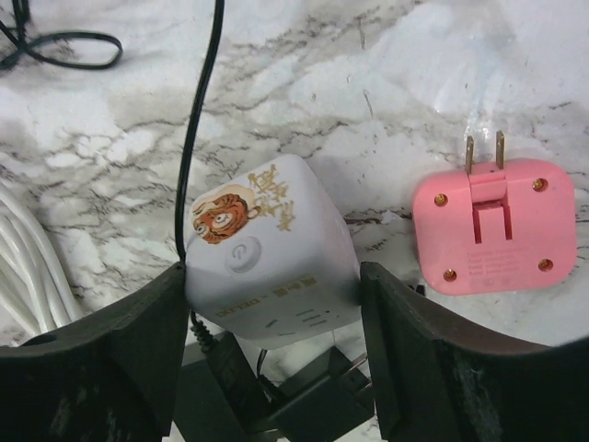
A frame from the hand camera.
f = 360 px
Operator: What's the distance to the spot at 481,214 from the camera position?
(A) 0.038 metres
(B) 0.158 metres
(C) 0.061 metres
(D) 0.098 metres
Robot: (B)
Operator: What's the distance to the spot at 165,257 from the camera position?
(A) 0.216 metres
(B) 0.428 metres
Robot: (A)
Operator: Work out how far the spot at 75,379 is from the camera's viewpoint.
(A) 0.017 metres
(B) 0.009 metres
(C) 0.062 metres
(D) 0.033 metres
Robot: (C)
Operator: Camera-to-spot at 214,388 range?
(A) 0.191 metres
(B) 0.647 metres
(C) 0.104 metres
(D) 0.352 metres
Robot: (A)
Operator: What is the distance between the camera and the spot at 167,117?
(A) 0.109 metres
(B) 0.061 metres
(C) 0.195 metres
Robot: (C)
